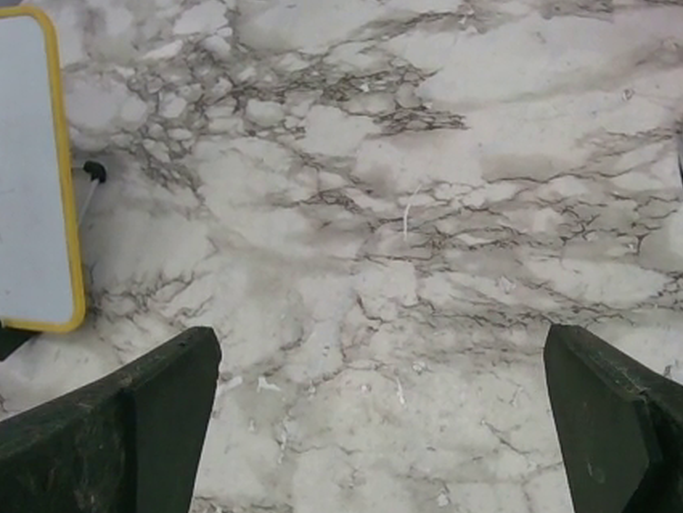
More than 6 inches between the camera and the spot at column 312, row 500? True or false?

true

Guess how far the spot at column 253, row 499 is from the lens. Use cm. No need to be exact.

37

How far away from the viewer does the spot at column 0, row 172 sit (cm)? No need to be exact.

45

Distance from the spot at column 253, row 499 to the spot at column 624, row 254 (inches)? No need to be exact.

10

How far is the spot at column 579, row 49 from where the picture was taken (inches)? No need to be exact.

16

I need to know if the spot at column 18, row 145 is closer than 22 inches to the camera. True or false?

true

